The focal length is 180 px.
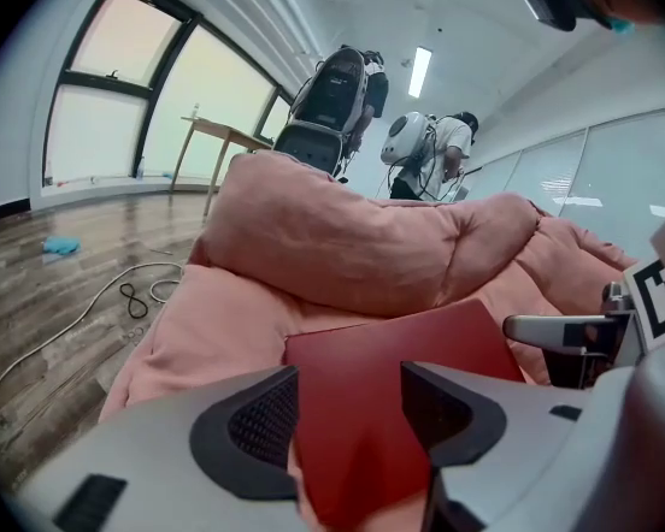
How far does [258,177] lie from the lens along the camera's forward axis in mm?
187

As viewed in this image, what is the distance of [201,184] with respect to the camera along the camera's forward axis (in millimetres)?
1830

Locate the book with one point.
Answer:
(382, 406)

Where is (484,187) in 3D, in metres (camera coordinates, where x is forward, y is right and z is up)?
(2.096, 2.262, 1.226)

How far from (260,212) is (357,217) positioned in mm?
110

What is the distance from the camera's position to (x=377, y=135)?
342.0cm

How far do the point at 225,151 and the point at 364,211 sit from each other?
5.236ft

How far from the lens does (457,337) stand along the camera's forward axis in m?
0.18

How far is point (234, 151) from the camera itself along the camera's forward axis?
231.2 centimetres

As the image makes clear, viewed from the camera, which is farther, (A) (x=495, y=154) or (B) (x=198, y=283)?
(A) (x=495, y=154)

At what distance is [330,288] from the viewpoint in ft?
0.72

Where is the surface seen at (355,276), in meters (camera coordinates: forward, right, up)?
(0.225, 0.029, -0.013)

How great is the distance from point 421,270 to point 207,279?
0.28 metres

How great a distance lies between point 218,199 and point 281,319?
15.8 centimetres

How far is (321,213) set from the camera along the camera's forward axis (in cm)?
19.7

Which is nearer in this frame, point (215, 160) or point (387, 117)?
point (215, 160)

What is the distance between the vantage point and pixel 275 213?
7.28 inches
